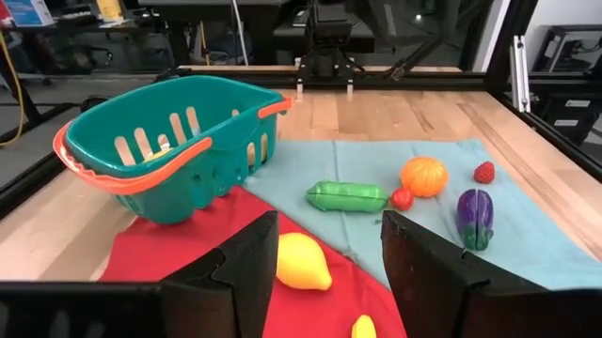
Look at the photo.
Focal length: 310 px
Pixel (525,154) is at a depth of 437 mm.
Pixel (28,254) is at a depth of 292 mm.
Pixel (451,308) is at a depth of 64 mm.
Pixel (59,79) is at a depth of 3259 mm.
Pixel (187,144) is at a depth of 269 mm.
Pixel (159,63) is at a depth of 3392 mm.
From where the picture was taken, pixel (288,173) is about 396 mm away.
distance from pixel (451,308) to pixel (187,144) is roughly 250 mm
